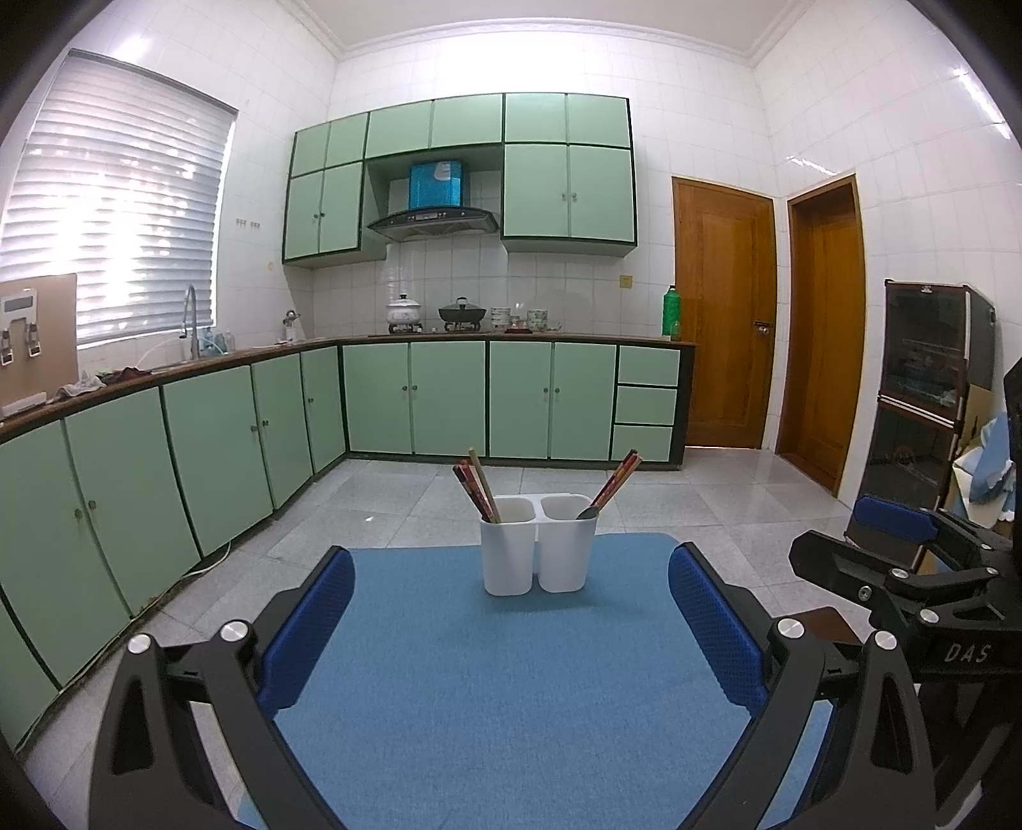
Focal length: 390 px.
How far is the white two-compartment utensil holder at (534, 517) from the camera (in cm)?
49.9
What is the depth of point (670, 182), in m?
2.244
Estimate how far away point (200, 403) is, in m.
1.134
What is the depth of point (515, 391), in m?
2.240
